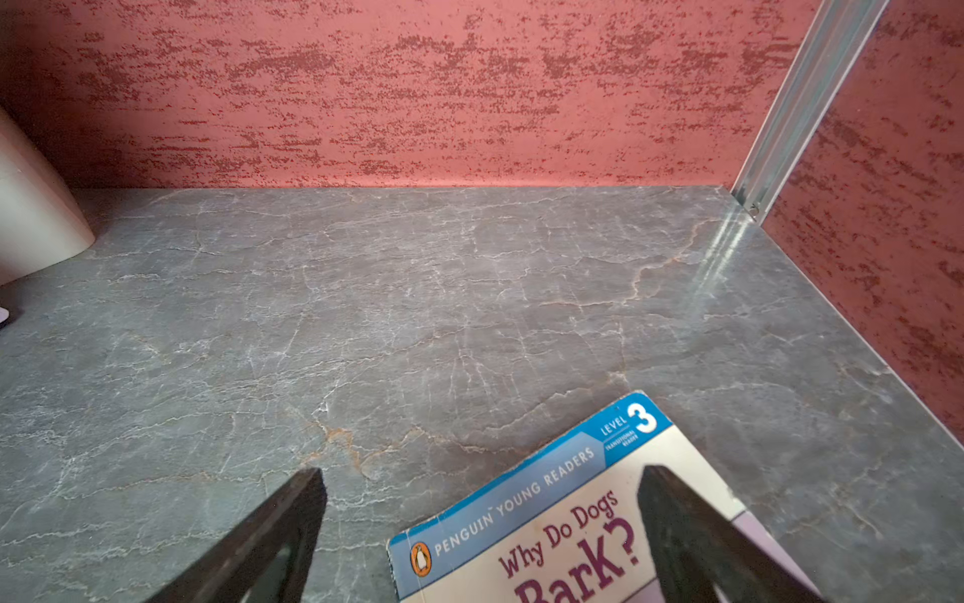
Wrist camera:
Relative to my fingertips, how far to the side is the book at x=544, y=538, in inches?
Right: 1.2 in.
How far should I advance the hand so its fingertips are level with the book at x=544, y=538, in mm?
Approximately 30 mm.
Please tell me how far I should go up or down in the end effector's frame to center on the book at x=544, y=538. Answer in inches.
Down: 2.9 in.
